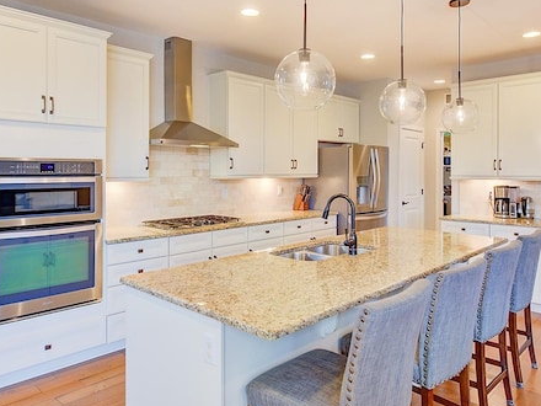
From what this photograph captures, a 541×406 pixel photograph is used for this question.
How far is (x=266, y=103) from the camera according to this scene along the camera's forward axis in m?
4.73

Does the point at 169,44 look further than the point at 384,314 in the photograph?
Yes

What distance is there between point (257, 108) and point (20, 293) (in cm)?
277

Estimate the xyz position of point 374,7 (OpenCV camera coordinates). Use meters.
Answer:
(0.80, -1.50, 3.28)

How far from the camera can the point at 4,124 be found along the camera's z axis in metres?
2.82

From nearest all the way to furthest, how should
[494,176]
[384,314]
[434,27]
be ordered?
[384,314] → [434,27] → [494,176]

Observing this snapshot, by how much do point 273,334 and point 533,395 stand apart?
2.22 metres

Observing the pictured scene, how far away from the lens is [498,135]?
15.2 ft

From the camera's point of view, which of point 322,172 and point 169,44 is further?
point 322,172

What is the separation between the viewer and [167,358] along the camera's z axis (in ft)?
6.19

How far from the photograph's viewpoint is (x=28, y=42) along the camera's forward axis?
113 inches

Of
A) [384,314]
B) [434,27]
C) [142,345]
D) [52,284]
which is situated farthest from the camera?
[434,27]

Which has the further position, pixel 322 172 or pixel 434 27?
pixel 322 172

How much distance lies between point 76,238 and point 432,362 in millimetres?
2457

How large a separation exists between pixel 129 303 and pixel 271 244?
8.20ft

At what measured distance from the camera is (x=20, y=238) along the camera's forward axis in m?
2.90

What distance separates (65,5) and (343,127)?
351cm

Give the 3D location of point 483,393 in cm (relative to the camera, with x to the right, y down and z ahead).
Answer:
(114, 101, 234)

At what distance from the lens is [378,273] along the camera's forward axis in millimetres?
2138

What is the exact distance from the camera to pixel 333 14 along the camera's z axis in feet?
11.2

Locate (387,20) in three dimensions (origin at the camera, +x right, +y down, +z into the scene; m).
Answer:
(0.98, -1.52, 3.54)

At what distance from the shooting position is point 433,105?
6.53 m

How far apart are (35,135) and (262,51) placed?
245 centimetres
